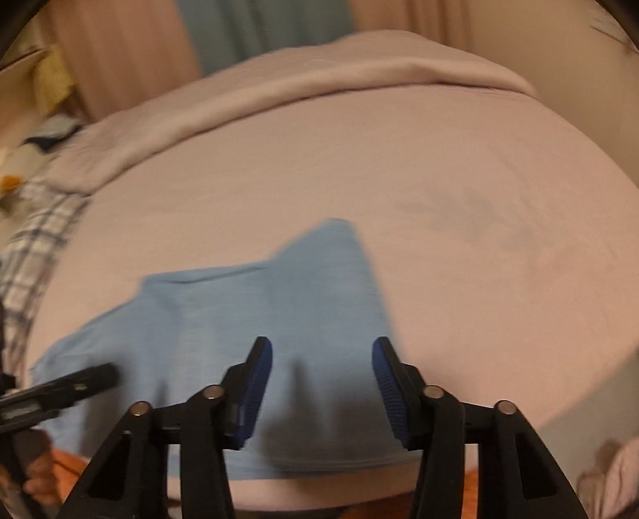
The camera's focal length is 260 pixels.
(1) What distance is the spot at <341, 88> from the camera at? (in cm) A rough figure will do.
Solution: 53 cm
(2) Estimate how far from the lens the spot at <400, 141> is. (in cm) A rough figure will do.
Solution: 34 cm
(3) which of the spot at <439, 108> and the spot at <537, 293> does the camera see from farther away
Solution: the spot at <439, 108>
